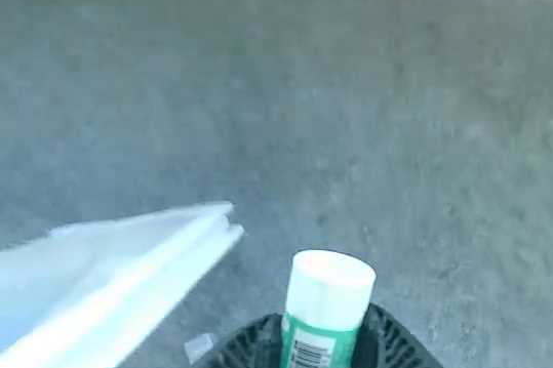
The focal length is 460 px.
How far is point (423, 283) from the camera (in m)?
0.279
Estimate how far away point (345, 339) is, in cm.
12.1
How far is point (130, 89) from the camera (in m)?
0.351
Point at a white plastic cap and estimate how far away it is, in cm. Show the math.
Pixel: (331, 284)
Opposite edges: (290, 283), (370, 297)
Span in the image = √((370 - 290)² + (297 - 283)²) = 81 px
Actual span ≈ 2.1 cm
Depth = focal length × actual span / span in the image = 460 × 2.1 / 81 = 11.9 cm
